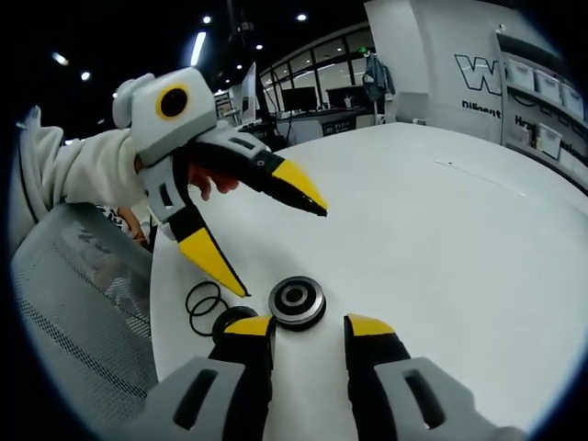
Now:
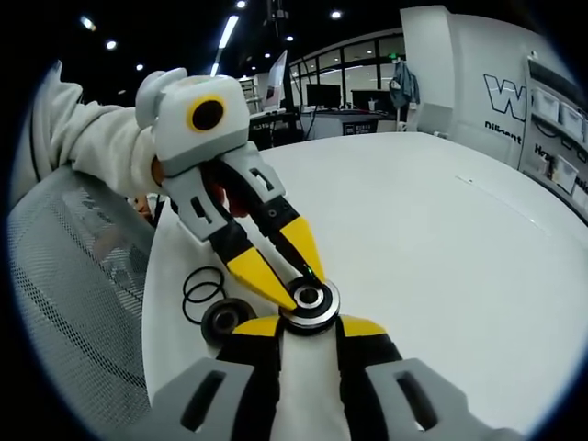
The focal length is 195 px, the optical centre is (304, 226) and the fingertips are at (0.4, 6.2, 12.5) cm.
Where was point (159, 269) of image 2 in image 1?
[160, 289]
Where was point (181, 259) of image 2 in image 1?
[180, 278]
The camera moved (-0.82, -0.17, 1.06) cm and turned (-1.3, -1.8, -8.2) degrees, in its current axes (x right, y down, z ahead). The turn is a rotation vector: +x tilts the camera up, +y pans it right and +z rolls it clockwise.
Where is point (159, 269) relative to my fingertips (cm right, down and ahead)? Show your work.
Same point in image 1: (160, 289)
Lens distortion: too large to triangulate
Depth: about 17.7 cm
Right of the camera: about -16.8 cm
Down from the camera: about 5.1 cm
Offset = (right, down, depth) - fingertips = (-16.8, 5.1, 17.7) - (0.4, 6.2, 12.5) = (-17.2, -1.1, 5.2) cm
Between the fingers? no
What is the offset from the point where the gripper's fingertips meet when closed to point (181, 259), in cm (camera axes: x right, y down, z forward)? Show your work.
Same point in image 1: (180, 278)
Lens distortion: too large to triangulate
Depth: about 19.0 cm
Right of the camera: about -14.1 cm
Down from the camera: about 3.8 cm
Offset = (right, down, depth) - fingertips = (-14.1, 3.8, 19.0) - (0.4, 6.2, 12.5) = (-14.5, -2.4, 6.5) cm
Between the fingers? no
